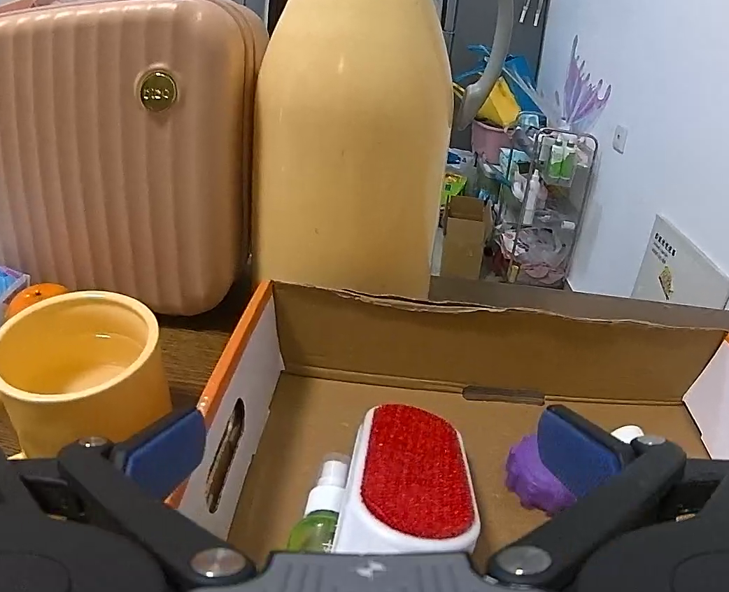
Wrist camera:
**which is nearer, the point at (399, 369) or the point at (196, 75)**
The point at (196, 75)

**Would you say the point at (372, 9) or the point at (356, 584) is farther from the camera?**
The point at (372, 9)

**So how far away from us is the point at (295, 397) in this picture? Roughly is fine.**
Approximately 328 mm

**Which is nearer in depth, the point at (45, 432) or the point at (621, 353)?**
The point at (45, 432)

